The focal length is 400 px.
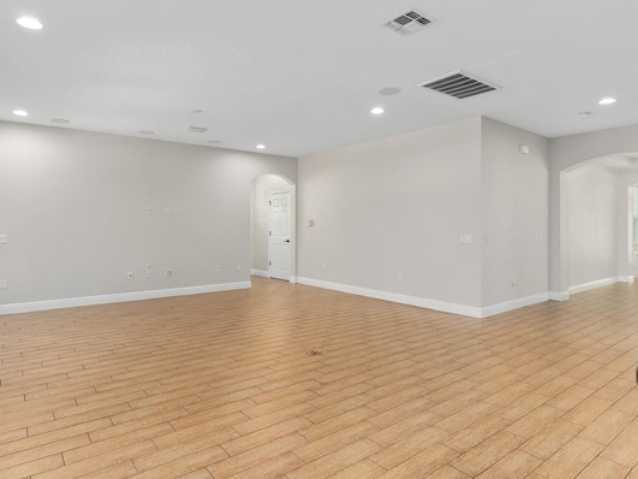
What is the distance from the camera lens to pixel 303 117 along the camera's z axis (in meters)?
5.75

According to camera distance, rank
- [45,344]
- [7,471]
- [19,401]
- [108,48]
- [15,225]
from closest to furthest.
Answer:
[7,471]
[19,401]
[108,48]
[45,344]
[15,225]

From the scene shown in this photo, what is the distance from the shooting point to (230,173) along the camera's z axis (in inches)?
321

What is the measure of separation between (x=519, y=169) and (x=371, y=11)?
464cm

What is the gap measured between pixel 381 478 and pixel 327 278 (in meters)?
6.45

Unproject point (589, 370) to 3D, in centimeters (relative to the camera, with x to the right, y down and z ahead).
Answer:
(247, 119, 380)

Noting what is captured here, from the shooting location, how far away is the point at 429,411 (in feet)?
9.47

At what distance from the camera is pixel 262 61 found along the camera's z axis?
3.79 meters

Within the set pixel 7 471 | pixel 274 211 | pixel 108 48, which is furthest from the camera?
pixel 274 211

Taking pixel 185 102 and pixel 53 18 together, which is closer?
pixel 53 18

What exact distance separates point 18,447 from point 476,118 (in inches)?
241

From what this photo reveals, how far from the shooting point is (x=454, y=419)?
2765 mm

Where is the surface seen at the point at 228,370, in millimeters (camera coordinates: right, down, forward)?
(-826, 1188, 3640)

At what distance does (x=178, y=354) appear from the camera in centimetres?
408

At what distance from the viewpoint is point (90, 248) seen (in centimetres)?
651

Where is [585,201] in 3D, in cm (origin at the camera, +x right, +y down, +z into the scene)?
(560, -80, 870)

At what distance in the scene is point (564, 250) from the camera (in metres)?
7.23

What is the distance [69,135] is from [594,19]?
688 centimetres

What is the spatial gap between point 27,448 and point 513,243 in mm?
6470

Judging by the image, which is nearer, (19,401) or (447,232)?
(19,401)

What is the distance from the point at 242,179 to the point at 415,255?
12.7 feet

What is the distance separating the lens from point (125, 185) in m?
6.84

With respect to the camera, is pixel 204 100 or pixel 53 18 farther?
pixel 204 100
